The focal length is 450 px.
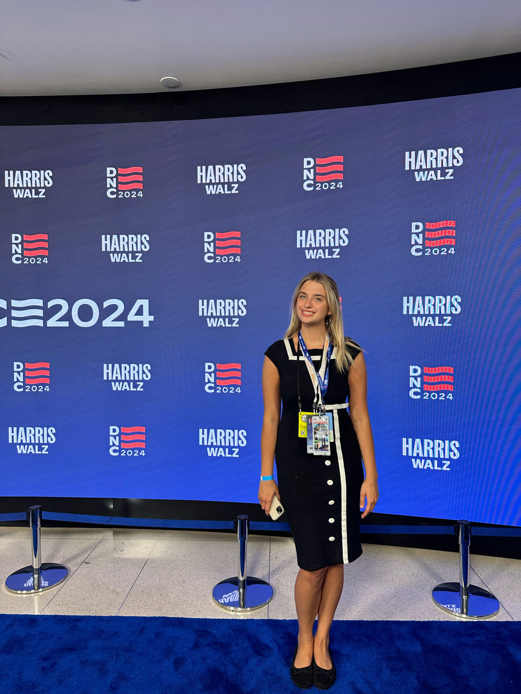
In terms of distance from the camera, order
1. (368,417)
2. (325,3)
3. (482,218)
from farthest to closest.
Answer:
(482,218)
(325,3)
(368,417)

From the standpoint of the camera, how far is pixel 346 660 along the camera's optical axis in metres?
1.93

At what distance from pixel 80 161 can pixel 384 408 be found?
8.39 ft

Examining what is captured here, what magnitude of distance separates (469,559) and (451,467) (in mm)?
548

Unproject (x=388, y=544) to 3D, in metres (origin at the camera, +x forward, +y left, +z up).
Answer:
(3.07, -0.87, -1.34)

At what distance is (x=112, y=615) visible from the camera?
88.8 inches

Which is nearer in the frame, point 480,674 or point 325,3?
point 480,674

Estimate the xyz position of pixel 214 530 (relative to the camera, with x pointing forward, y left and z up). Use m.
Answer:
(3.29, 0.34, -1.33)

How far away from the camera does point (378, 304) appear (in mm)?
2863

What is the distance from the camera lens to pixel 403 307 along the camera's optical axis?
2834 mm

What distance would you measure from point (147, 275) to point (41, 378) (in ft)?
3.33

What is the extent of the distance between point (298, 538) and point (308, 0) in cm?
252

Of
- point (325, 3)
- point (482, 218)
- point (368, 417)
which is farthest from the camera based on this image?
point (482, 218)

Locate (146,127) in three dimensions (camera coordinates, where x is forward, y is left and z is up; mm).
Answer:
(2971, 750, 1439)

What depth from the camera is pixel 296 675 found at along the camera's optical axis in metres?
1.80

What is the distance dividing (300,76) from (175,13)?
0.88 m

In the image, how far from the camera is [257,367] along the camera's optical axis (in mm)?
2971

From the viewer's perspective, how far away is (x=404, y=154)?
2787 millimetres

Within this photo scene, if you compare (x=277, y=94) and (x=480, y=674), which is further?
(x=277, y=94)

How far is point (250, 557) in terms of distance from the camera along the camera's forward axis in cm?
288

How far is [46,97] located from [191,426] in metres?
2.46

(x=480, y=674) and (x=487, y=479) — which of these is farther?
(x=487, y=479)

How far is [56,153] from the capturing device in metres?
3.01
